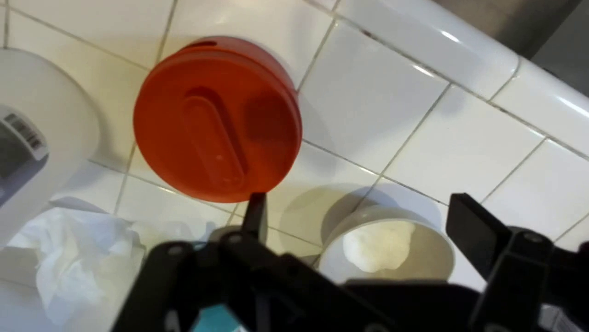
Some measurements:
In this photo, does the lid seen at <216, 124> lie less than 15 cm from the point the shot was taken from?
no
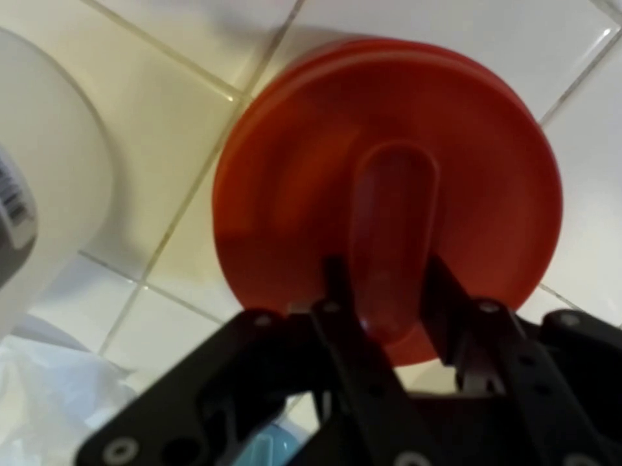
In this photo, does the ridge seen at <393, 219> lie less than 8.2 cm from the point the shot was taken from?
no
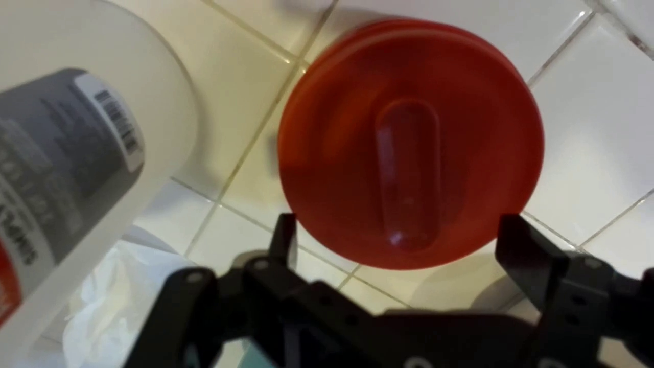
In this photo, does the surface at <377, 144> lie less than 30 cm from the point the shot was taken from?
yes
